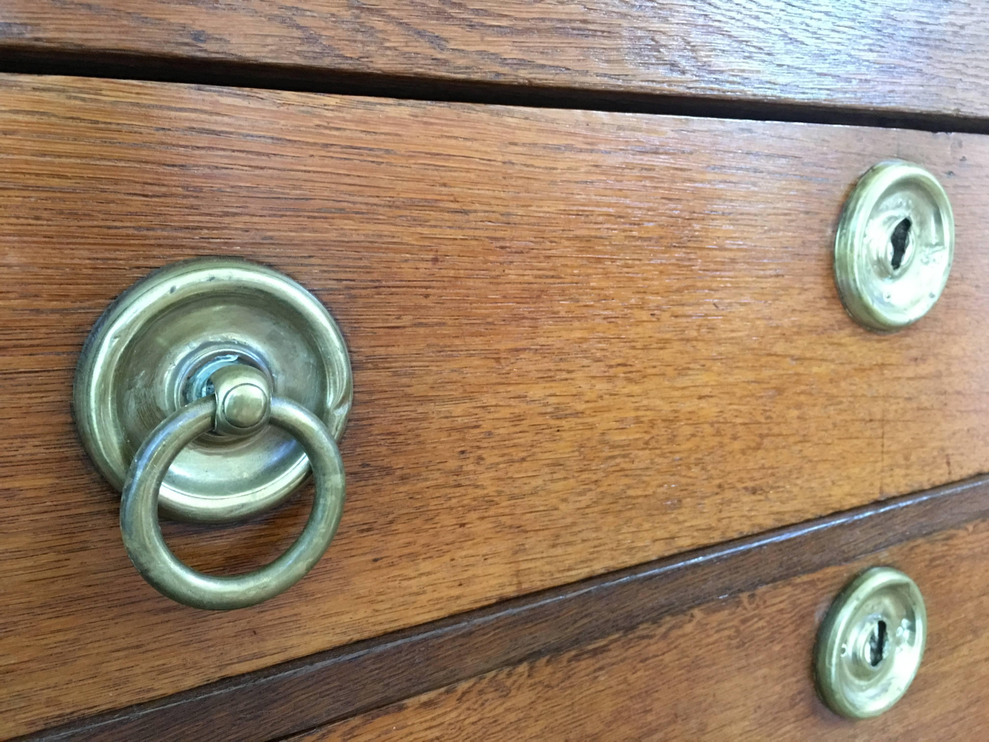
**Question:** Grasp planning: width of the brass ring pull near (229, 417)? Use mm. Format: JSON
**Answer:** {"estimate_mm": 37}

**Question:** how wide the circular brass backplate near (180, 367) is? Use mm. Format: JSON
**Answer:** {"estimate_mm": 50}

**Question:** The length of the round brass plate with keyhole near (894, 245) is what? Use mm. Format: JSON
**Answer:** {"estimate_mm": 43}

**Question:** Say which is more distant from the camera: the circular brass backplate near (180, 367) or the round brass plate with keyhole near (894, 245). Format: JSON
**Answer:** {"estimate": "round brass plate with keyhole"}

